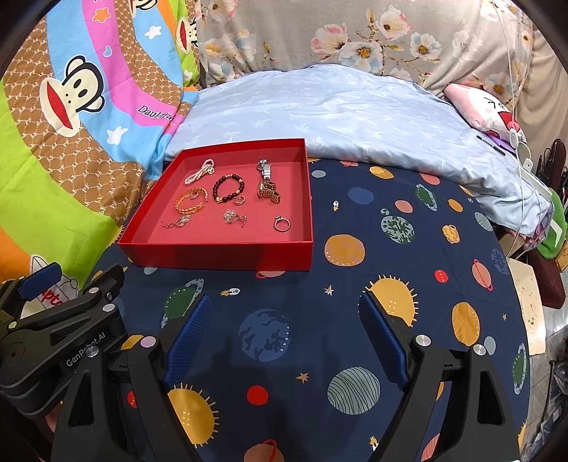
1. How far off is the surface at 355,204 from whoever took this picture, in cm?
31.4 centimeters.
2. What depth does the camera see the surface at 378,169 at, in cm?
37.1 centimeters.
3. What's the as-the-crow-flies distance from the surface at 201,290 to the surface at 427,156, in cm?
46.7 centimeters.
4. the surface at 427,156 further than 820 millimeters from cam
No.
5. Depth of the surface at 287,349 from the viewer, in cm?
19.1 centimeters.
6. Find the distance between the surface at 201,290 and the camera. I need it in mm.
233 millimeters.
